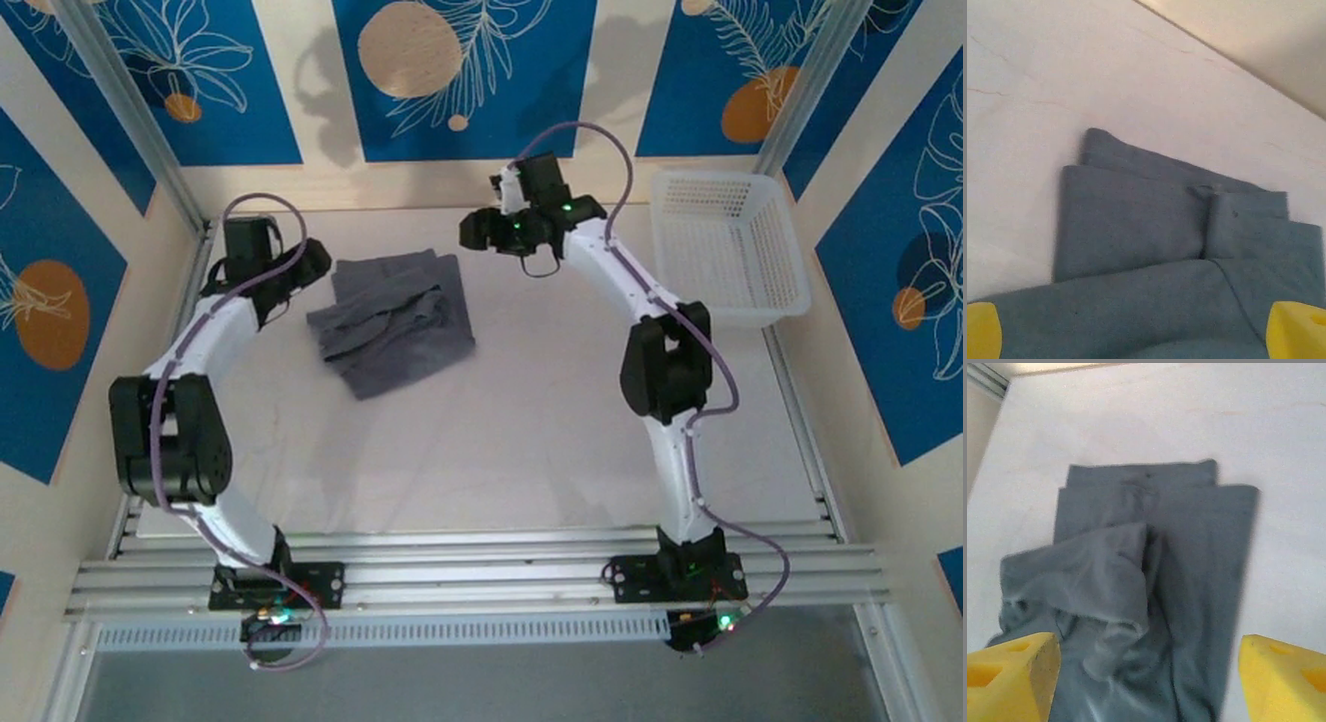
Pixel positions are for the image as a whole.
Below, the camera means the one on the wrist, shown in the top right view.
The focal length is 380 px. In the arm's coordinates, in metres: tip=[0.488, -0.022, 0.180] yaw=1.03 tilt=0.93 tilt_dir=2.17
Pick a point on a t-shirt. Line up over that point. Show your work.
T-shirt: pixel (1185, 268)
Where the gripper would land: (1011, 326)
Offset right in the picture ~ 0.121 m
Offset up in the picture ~ 0.039 m
Picture right, in the arm's axes = (cos(yaw), sin(yaw)) = (cos(1.03), sin(1.03)) = (0.515, 0.857)
Picture up, in the arm's axes = (-sin(yaw), cos(yaw)) = (-0.857, 0.515)
Move = offset right * picture right + offset up * picture up = 0.121 * (0.515, 0.857) + 0.039 * (-0.857, 0.515) = (0.029, 0.124) m
Goal = tip + move = (0.488, -0.022) + (0.029, 0.124) = (0.517, 0.102) m
Length of the move = sqrt(0.029**2 + 0.124**2) = 0.127 m
Lined up before moving (within 0.02 m)? 0.127 >= 0.02, so no
